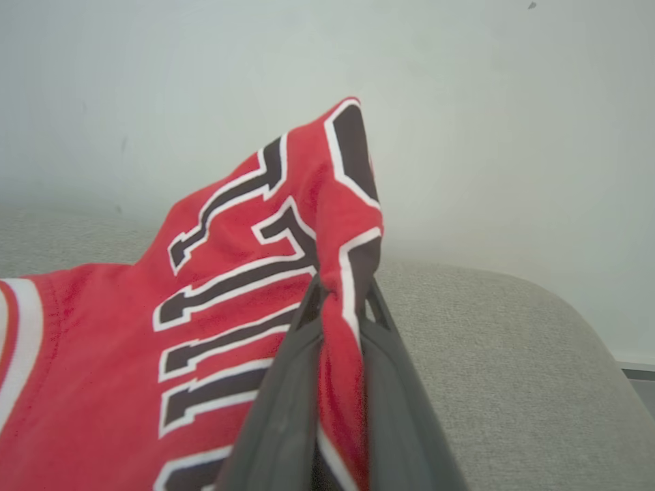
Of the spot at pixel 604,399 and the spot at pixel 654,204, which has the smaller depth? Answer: spot at pixel 604,399
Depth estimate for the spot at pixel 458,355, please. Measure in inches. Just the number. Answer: 8.9
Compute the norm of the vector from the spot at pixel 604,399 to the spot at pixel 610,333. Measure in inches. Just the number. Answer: 14.9
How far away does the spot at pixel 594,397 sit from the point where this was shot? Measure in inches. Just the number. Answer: 8.4
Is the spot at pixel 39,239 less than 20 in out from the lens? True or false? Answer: True.
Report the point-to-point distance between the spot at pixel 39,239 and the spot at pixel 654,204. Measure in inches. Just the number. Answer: 25.0
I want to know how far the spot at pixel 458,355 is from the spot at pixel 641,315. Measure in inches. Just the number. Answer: 18.0
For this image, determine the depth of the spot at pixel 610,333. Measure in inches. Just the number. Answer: 19.2
